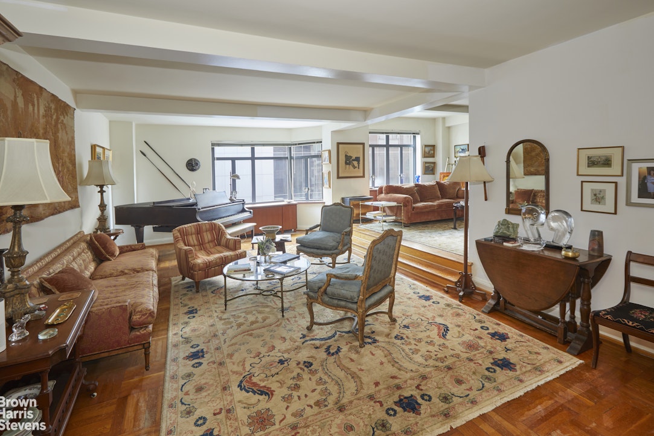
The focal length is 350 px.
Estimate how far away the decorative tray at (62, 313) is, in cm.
183.4
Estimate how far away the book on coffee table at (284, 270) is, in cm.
354.1
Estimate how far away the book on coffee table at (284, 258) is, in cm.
395.5
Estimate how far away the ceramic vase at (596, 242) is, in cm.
280.9
